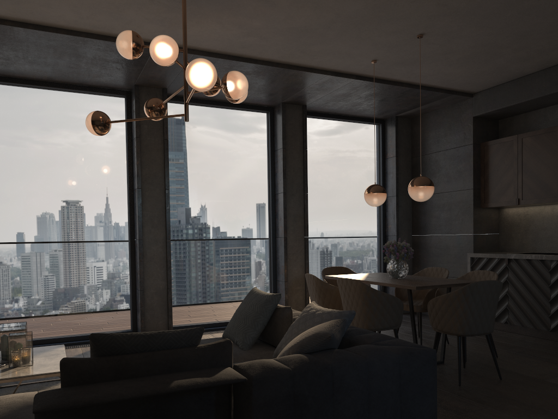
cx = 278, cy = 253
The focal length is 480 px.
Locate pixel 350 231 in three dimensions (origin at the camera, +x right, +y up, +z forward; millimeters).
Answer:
(1089, 335, 7314)

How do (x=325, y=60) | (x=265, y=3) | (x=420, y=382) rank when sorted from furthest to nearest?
(x=325, y=60)
(x=265, y=3)
(x=420, y=382)

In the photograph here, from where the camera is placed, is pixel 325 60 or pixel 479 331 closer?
pixel 479 331

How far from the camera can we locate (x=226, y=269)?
6463 mm

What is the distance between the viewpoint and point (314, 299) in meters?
4.75

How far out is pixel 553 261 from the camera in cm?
533

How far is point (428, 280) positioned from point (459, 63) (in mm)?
2458

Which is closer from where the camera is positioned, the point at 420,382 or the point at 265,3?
the point at 420,382

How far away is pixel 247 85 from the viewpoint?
333cm

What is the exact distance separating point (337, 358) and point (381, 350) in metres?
0.28

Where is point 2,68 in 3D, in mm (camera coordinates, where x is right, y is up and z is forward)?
(-2883, 1928, 5016)

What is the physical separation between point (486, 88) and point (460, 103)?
463 mm

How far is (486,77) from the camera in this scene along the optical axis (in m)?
5.72

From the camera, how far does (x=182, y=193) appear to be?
618 centimetres

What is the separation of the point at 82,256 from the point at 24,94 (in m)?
1.91

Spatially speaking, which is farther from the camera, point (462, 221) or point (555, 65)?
point (462, 221)

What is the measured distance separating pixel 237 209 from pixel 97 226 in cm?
181

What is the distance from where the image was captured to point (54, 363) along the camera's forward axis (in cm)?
348

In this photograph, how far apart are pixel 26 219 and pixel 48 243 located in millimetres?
351

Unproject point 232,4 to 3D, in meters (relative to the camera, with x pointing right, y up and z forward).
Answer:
(-0.37, 1.98, 3.83)

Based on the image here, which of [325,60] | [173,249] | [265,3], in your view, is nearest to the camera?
[265,3]

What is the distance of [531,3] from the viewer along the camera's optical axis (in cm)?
390

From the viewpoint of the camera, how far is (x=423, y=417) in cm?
255
